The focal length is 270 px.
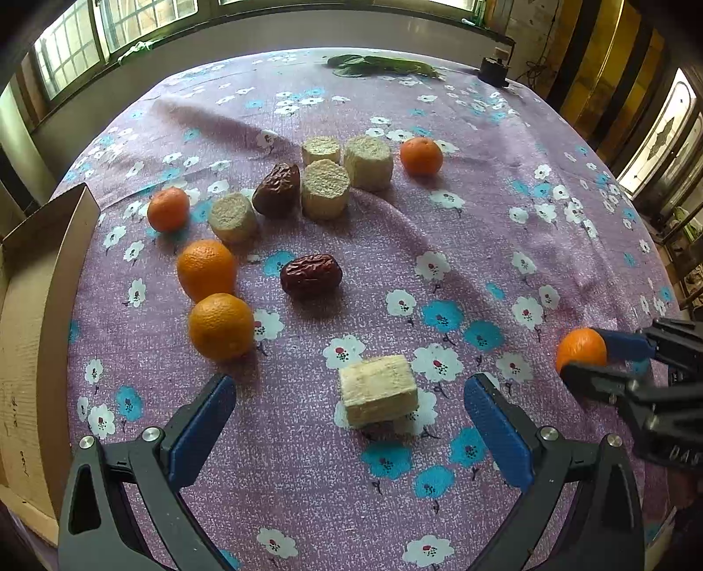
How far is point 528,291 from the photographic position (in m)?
0.154

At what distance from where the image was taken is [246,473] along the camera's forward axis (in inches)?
4.01

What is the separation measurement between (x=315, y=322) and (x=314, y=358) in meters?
0.019

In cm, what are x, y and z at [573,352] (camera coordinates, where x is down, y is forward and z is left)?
(3.4, 11.8, -13.3)

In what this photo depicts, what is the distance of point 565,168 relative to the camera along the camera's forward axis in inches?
9.56

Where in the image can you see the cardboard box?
(31,307)

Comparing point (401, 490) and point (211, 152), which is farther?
point (211, 152)

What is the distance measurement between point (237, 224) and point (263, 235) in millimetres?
21

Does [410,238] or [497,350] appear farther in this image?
[410,238]

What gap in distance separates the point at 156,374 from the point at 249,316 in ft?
0.236

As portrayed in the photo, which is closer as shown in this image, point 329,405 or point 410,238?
point 329,405

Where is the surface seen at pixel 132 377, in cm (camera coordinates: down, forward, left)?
(4.8, 11.5, 13.0)

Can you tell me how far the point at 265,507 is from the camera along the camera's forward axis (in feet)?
0.310

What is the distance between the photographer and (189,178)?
0.188 meters

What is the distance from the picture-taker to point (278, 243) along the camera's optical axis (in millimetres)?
159

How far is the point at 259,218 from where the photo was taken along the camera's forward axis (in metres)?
0.167

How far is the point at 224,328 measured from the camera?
0.351 ft

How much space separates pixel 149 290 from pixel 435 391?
0.183 meters
